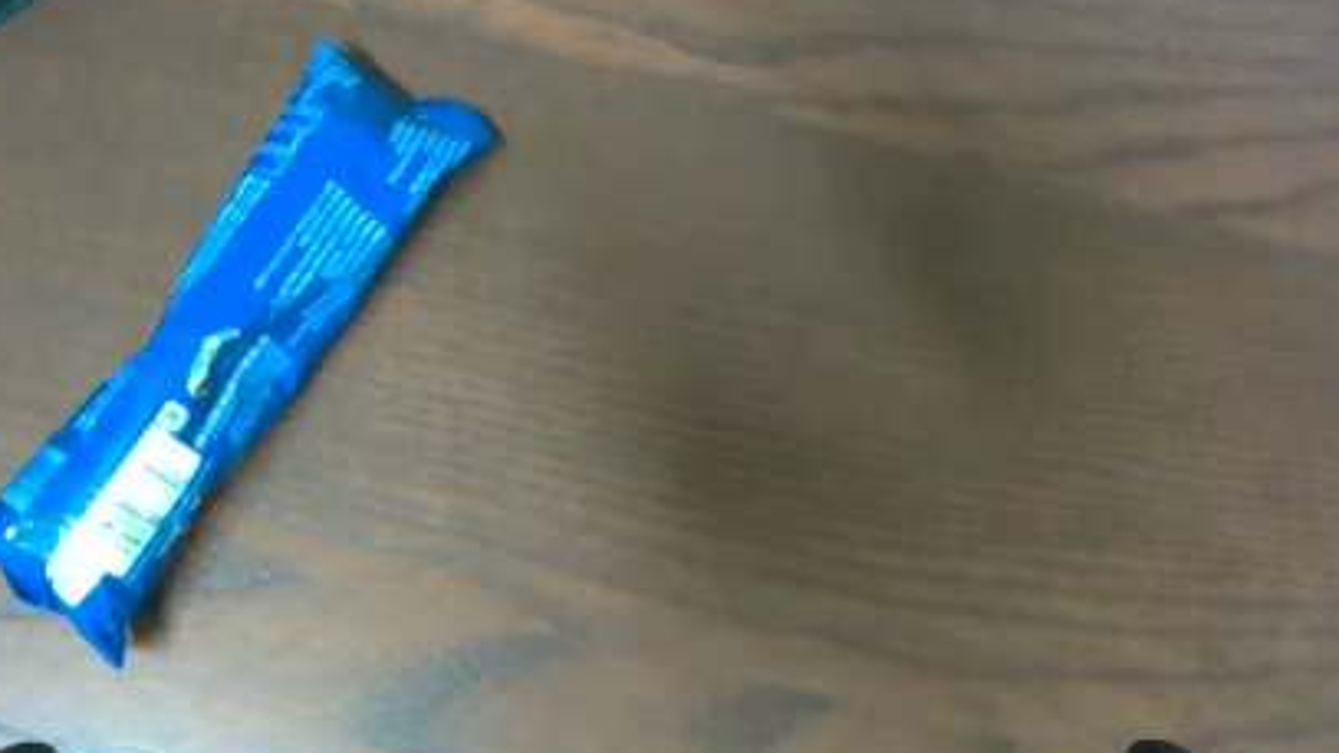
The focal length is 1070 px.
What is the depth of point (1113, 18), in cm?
37.0
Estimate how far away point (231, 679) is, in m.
0.29
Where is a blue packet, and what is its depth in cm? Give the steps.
Pixel: (83, 524)
Opposite edges: (27, 599), (394, 86)
Span in pixels = √((394 - 27)² + (599 - 86)²) = 631 px
Real span ≈ 16.7 cm
Distance from the camera = focal length · real span / span in pixels = 1070 · 16.7 / 631 = 28.3 cm
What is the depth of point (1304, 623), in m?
0.33
